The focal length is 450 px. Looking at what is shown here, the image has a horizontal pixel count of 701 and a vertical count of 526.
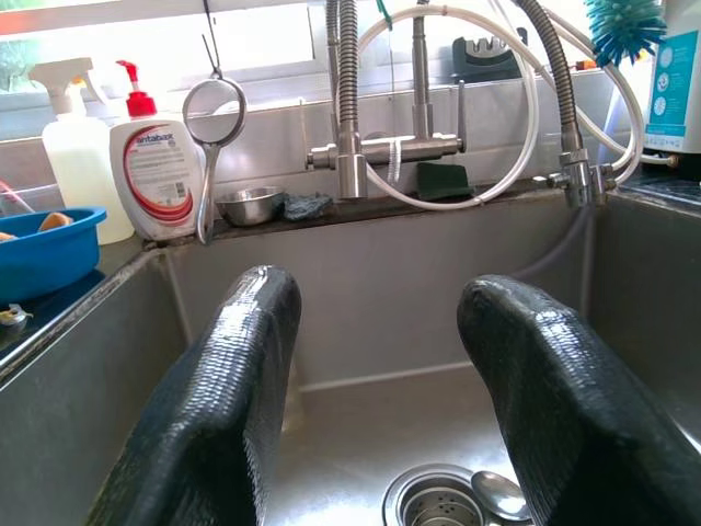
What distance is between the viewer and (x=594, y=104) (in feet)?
1.75

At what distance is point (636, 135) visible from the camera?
1.411 ft

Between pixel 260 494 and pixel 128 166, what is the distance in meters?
0.49

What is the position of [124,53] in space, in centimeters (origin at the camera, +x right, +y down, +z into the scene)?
(-30.0, -26.7, 57.1)

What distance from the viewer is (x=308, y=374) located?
574mm

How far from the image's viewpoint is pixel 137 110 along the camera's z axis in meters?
0.47

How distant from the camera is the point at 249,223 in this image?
50.7 centimetres

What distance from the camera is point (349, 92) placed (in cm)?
33.0

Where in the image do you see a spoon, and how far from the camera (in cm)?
(504, 509), 37.2 cm

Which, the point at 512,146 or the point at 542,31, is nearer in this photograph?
the point at 542,31

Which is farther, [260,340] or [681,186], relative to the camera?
[681,186]

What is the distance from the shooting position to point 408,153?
0.51 metres

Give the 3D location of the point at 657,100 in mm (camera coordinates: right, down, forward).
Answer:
(352, -183, 507)

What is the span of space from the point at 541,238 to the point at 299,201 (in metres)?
0.30

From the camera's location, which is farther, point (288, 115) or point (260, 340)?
point (288, 115)

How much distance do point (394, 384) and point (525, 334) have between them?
1.725ft

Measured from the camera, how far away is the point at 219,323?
0.229 feet

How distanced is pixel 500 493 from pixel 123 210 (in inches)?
19.10
